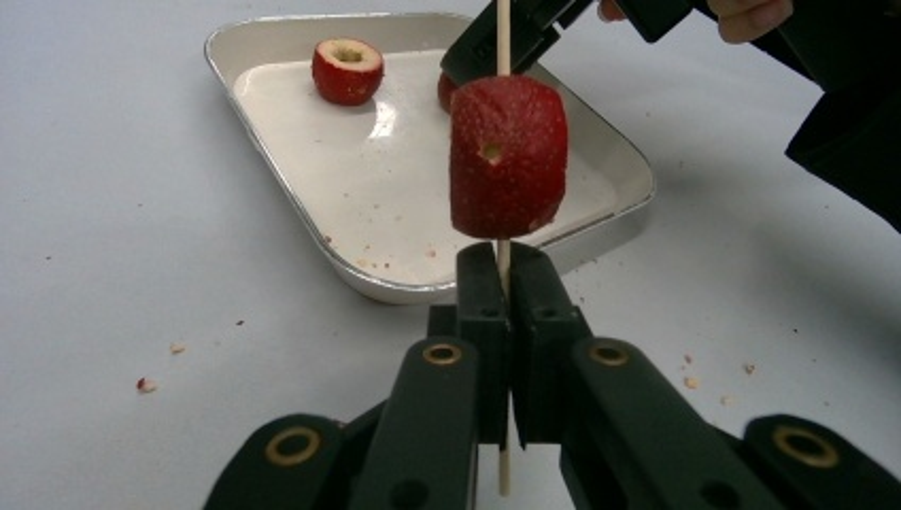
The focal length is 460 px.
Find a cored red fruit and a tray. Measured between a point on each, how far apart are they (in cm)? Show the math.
Cored red fruit: pixel (508, 115), depth ~ 7.3 cm
Tray: pixel (355, 158), depth ~ 17.8 cm
Gap in the image plane ~ 4.8 cm
Depth gap = 17.8 - 7.3 = 10.5 cm
Total distance = sqrt(gap in the image plane**2 + depth gap**2) = sqrt(4.8**2 + 10.5**2) = 11.5 cm
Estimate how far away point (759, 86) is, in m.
0.356
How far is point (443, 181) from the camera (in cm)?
18.2
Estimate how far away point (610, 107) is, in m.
0.268
